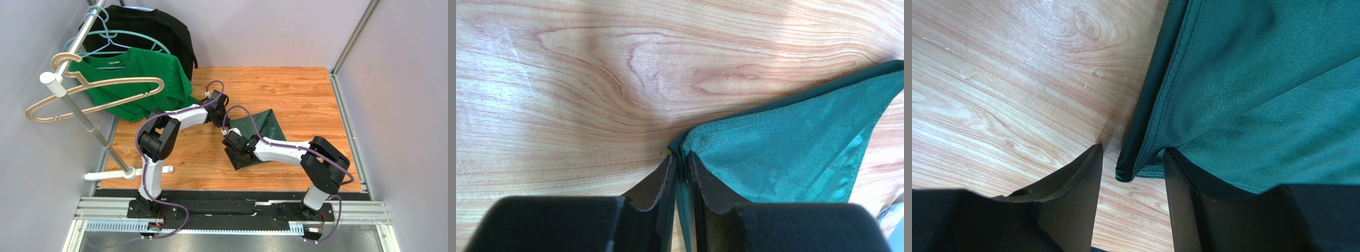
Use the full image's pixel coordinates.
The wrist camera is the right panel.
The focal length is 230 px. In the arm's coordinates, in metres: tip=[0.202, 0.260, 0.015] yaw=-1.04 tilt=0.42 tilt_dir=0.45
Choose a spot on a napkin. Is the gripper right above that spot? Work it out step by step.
Napkin: at (1253, 78)
Spot straight below the gripper: (1131, 151)
Error right in the image ≈ 0.069 m
Error up in the image ≈ 0.048 m
Image right, in the arm's axes = (cos(yaw), sin(yaw)) = (cos(-1.04), sin(-1.04)) = (0.506, -0.862)
Image up, in the arm's axes = (-sin(yaw), cos(yaw)) = (0.862, 0.506)
Move = error right · image right + error up · image up = 0.069 · (0.506, -0.862) + 0.048 · (0.862, 0.506) = (0.076, -0.035) m
Goal = tip + move = (0.202, 0.260) + (0.076, -0.035) = (0.278, 0.225) m
Length of the move = √(0.076² + (-0.035)²) = 0.084 m
Lined up (within 0.02 m)? 0.084 ≥ 0.02, so no
